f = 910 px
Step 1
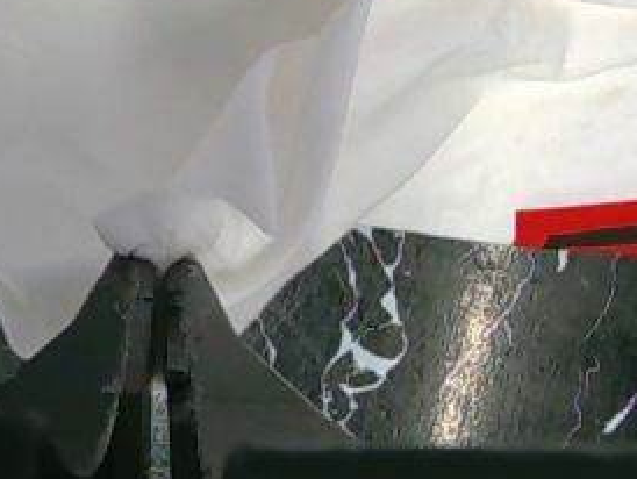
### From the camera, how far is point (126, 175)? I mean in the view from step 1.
Roughly 26.2 centimetres from the viewpoint.

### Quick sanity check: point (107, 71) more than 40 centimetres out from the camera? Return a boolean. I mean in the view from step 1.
False

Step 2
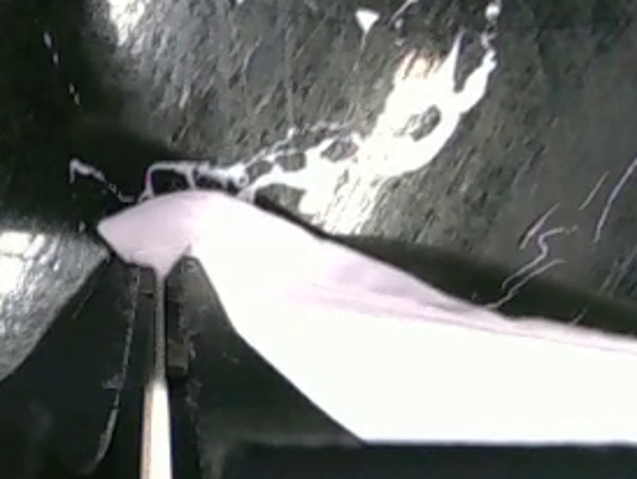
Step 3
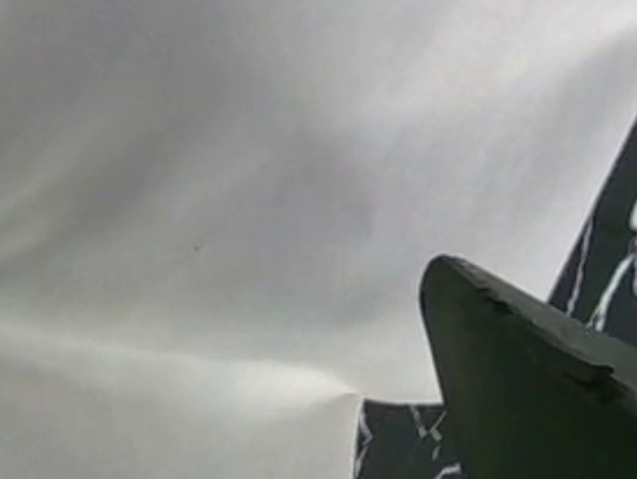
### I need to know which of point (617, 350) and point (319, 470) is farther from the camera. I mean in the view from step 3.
The more distant is point (319, 470).

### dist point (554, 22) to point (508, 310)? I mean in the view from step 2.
About 6.2 centimetres.

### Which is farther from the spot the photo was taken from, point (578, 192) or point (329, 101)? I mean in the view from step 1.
Point (578, 192) is the more distant one.

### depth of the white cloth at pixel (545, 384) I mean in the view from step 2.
It's roughly 20.8 centimetres from the lens.

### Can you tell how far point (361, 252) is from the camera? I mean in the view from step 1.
31.8 centimetres from the camera.

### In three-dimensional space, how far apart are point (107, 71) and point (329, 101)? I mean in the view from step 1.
6.7 centimetres or so.

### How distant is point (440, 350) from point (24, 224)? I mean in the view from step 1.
It comes to 15.4 centimetres.

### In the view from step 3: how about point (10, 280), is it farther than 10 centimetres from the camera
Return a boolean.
True

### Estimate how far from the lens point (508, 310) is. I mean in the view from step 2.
Roughly 19.5 centimetres from the viewpoint.

